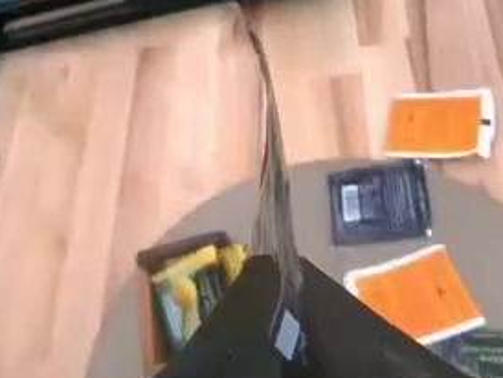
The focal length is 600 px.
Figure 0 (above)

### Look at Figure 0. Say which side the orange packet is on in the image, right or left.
right

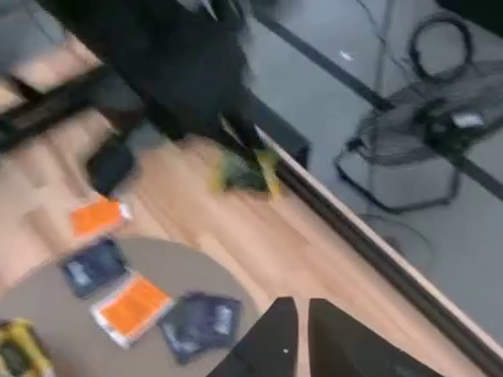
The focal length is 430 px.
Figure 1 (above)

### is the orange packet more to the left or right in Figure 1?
left

